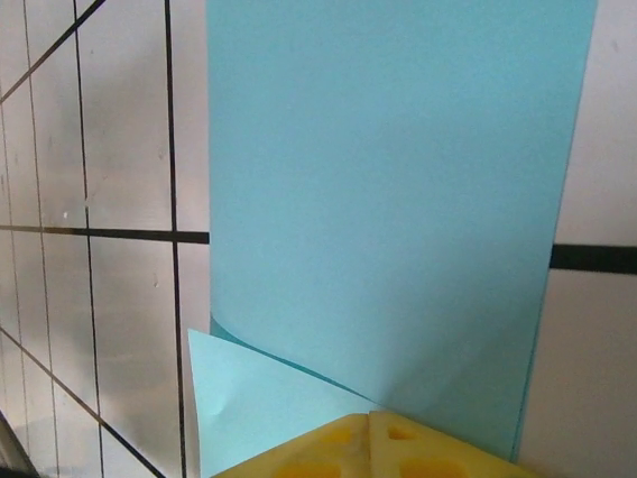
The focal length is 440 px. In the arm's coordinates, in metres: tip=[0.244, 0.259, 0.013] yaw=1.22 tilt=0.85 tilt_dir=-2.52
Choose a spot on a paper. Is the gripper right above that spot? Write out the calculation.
Paper: at (389, 137)
Where the gripper would land: (380, 432)
Offset right in the image: about 0.006 m
Offset up in the image: about 0.062 m
Image right, in the arm's axes = (cos(yaw), sin(yaw)) = (cos(1.22), sin(1.22)) = (0.344, 0.939)
Image up, in the arm's axes = (-sin(yaw), cos(yaw)) = (-0.939, 0.344)
Move = offset right * image right + offset up * image up = 0.006 * (0.344, 0.939) + 0.062 * (-0.939, 0.344) = (-0.056, 0.027) m
New position = tip + move = (0.244, 0.259) + (-0.056, 0.027) = (0.188, 0.286) m
Length of the move = sqrt((-0.056)^2 + 0.027^2) = 0.062 m
Lined up (within 0.02 m)? 0.062 >= 0.02, so no
